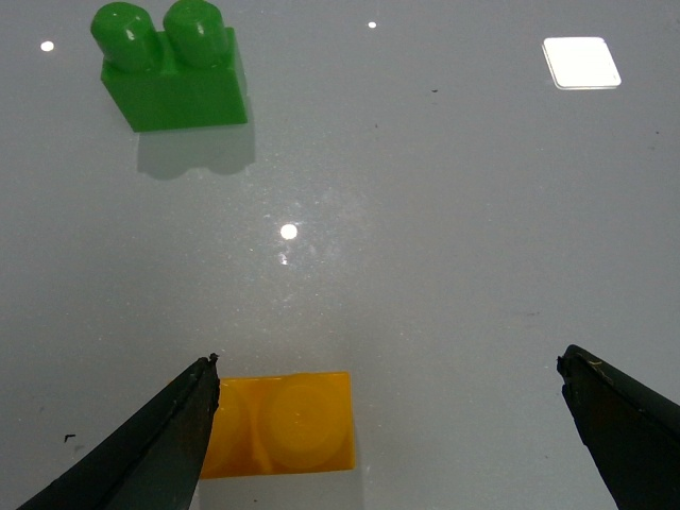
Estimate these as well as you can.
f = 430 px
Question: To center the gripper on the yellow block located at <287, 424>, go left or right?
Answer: Left

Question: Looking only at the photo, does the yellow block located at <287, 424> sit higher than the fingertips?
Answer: No

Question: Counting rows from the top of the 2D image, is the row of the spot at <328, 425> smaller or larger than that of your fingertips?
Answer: Larger

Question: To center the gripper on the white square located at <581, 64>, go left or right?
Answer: Right

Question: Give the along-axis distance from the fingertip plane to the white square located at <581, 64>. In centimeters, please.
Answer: Approximately 21.9 centimeters

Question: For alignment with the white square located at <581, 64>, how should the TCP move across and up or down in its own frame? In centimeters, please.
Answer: Right 14.6 centimeters, then up 4.4 centimeters

